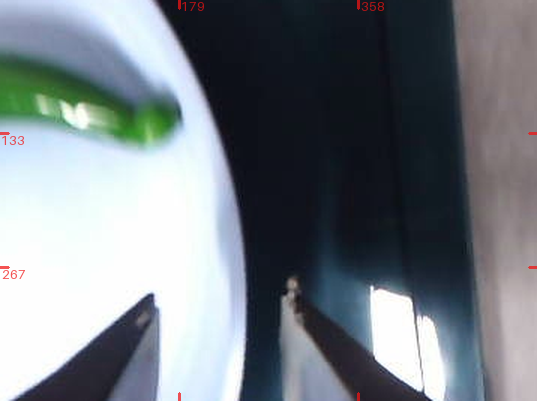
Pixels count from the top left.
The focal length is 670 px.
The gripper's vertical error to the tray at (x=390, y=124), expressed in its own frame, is 3 cm up.
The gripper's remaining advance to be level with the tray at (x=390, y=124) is 3 cm.
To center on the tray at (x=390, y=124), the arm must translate right.
